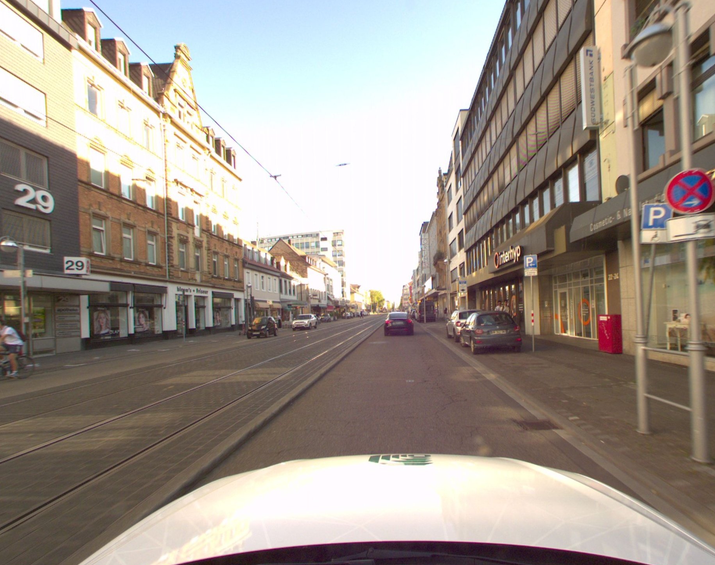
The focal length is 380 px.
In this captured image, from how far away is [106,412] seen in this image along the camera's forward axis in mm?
6339

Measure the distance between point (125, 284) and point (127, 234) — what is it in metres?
3.35

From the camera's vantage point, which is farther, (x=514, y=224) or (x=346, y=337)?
(x=346, y=337)

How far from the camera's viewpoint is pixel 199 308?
34.4 metres

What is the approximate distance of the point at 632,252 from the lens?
4172 millimetres

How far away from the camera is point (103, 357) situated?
18.3m

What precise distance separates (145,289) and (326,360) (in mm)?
19648

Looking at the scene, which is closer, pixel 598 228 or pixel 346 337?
pixel 598 228

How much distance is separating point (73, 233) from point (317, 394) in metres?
20.4

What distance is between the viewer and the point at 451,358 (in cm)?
1183

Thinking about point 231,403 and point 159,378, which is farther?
point 159,378

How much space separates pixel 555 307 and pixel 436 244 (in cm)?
4158

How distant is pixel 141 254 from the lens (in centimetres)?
2671

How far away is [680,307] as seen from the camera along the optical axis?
331 inches

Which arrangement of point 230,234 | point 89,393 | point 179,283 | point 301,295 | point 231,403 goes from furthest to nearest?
point 301,295 > point 230,234 > point 179,283 > point 89,393 > point 231,403

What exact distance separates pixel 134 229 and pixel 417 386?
24.8m

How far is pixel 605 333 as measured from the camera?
10466mm

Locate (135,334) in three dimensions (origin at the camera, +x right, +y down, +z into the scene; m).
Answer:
(-14.88, 3.61, 27.29)

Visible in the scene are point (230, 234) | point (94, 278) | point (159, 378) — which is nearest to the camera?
point (159, 378)

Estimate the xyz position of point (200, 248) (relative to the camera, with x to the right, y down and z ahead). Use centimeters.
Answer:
(-1309, -273, 3398)

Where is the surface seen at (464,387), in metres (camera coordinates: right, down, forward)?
(2.22, 2.12, 7.45)

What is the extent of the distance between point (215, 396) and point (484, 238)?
947 inches

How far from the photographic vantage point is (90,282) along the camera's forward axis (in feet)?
66.3
